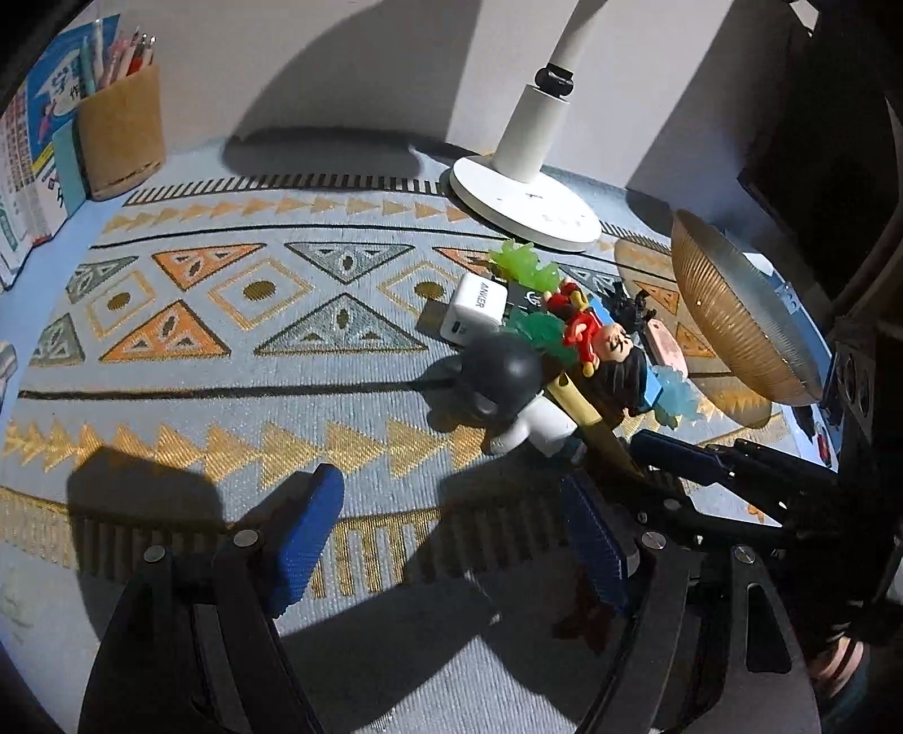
1. Does the white charger come in narrower than 50mm?
yes
2. What horizontal direction, left or right, takes the white charger to the amber ribbed bowl at (738,311) in this picture?
right
